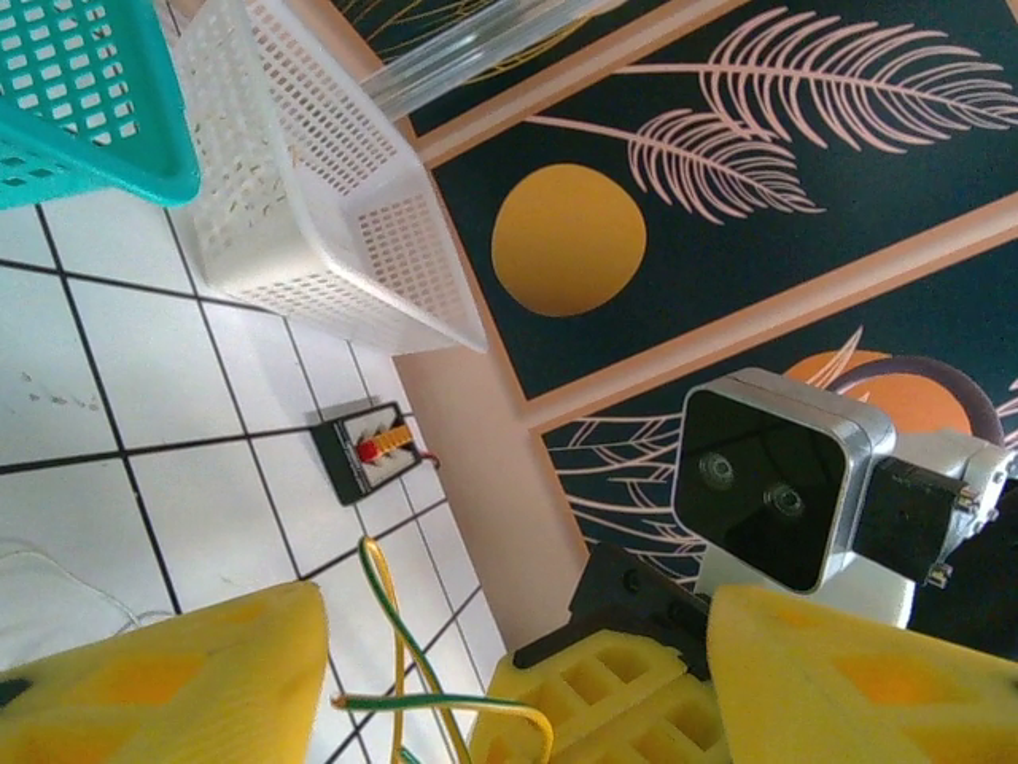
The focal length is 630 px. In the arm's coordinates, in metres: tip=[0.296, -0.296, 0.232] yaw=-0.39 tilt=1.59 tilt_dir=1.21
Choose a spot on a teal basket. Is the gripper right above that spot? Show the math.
Teal basket: pixel (89, 91)
Spot straight below the gripper: left of the image
Offset right in the image ≈ -0.153 m (measured in the arm's xy plane; from this camera angle, the point appears right of the landing spot)
Offset up in the image ≈ 0.241 m
Image right, in the arm's axes = (cos(yaw), sin(yaw)) = (cos(-0.39), sin(-0.39)) = (0.925, -0.380)
Image up, in the arm's axes = (-sin(yaw), cos(yaw)) = (0.380, 0.925)
Move = offset right × image right + offset up × image up = -0.153 × (0.925, -0.380) + 0.241 × (0.380, 0.925) = (-0.050, 0.281) m
Goal = tip + move = (0.296, -0.296) + (-0.050, 0.281) = (0.246, -0.015) m
Distance to move = √((-0.050)² + 0.281²) = 0.285 m
Lined up (within 0.02 m)? 0.285 ≥ 0.02, so no
